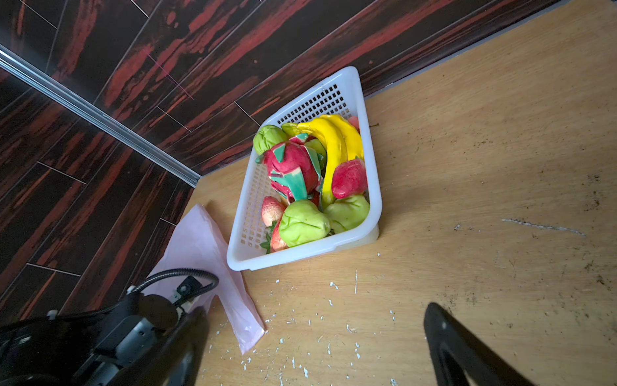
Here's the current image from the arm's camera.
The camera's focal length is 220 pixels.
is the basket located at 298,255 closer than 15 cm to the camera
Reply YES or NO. NO.
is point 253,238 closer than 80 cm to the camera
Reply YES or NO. YES.
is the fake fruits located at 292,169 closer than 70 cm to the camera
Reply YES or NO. YES.
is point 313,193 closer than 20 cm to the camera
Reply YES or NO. NO.
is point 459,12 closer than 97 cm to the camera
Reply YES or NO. YES.
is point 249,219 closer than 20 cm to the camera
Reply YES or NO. NO.
